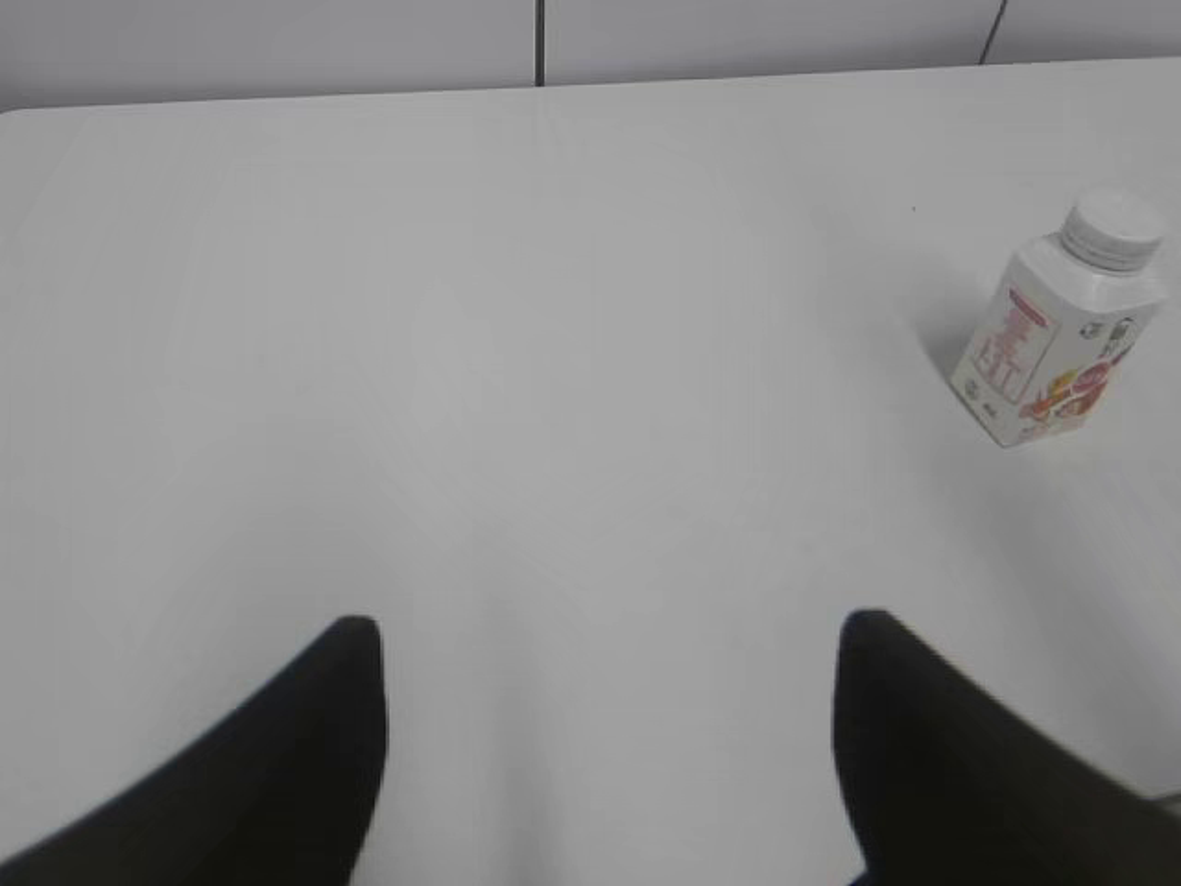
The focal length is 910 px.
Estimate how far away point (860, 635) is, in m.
0.108
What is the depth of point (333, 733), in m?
0.099
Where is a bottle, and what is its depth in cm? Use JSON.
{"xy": [1052, 344], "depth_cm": 43.3}
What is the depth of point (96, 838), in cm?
7.3
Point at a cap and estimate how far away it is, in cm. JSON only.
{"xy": [1111, 222], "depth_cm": 41.2}
